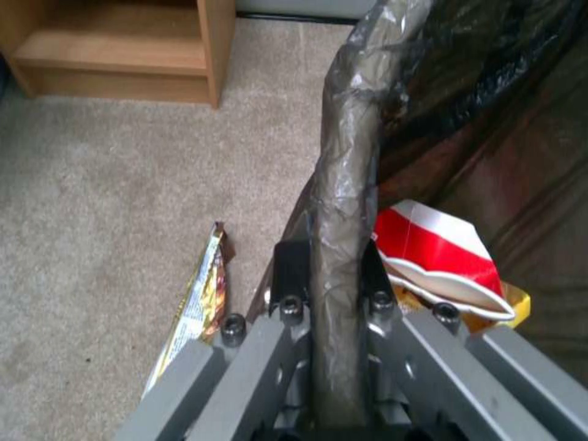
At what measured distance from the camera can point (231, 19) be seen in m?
0.738

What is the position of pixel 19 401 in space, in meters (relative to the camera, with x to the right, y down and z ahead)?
(-0.312, 0.152, 0.343)

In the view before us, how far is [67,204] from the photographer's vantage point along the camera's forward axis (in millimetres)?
482

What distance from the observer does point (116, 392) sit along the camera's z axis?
0.355m

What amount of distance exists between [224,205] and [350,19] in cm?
59.3

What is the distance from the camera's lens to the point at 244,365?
79 mm

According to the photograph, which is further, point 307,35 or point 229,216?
point 307,35

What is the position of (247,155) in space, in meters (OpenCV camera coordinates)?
(-0.088, -0.092, 0.560)

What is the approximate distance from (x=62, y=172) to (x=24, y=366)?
0.256m

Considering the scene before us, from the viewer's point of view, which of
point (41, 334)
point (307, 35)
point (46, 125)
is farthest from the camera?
point (307, 35)

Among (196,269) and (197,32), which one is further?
(197,32)

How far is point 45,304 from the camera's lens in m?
0.401

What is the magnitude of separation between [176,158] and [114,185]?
0.105 m

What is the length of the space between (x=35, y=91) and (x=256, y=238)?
0.525 meters

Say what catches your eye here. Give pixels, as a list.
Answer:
- crushed red-and-white paper cup (448, 258)

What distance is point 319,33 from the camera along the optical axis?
800 millimetres

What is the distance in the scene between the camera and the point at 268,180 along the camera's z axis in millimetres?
533

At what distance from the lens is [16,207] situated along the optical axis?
472 mm
